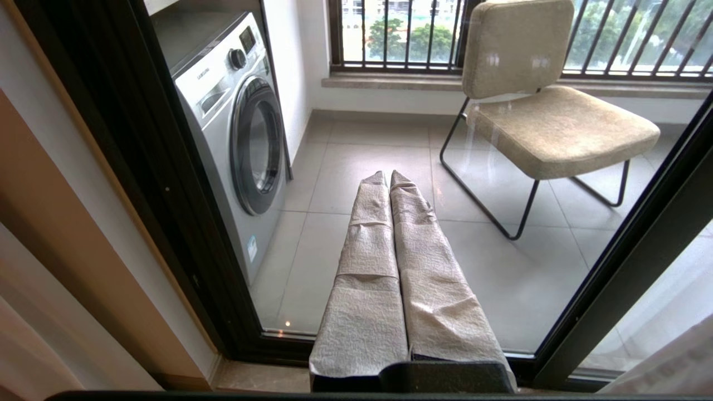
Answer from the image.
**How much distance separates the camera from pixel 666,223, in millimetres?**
589 mm

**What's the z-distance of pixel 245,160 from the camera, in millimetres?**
1087 mm

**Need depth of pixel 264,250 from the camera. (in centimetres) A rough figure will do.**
141 cm

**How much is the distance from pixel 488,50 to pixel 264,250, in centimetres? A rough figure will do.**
121 cm

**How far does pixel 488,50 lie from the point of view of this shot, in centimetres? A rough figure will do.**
147 cm

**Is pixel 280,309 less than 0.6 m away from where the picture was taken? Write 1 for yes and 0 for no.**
0

